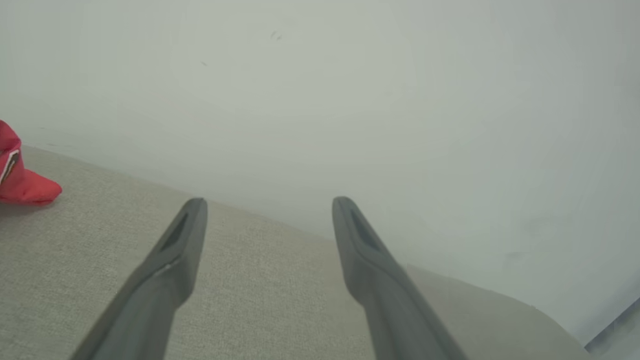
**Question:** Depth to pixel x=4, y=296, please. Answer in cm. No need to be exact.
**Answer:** Roughly 20 centimetres.

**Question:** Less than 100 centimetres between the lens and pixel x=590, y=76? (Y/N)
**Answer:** Y.

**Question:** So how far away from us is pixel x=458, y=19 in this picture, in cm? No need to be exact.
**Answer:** Roughly 59 centimetres.

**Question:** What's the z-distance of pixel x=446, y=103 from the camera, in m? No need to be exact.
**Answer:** Roughly 0.66 metres.

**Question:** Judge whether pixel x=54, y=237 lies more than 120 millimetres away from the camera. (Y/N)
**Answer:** Y.

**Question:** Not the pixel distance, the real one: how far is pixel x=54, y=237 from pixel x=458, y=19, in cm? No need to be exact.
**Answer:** Roughly 69 centimetres.

